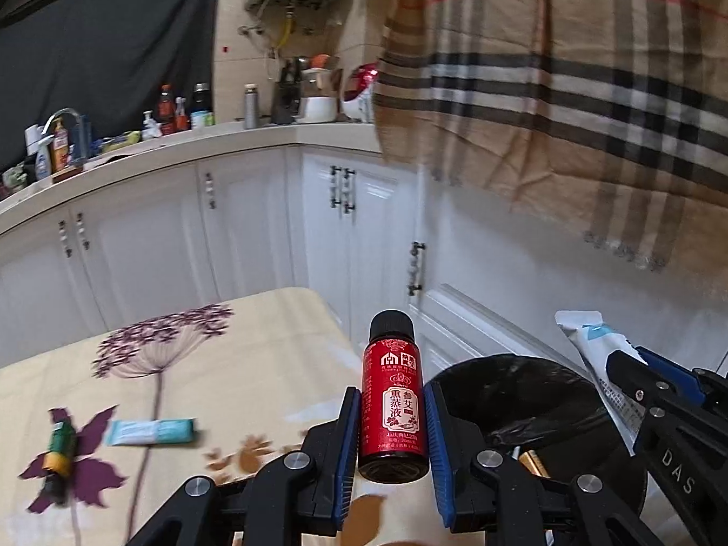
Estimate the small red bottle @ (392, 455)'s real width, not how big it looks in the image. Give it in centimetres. Roughly 2.1 cm
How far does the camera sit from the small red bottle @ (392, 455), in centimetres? Roughly 9.4 cm
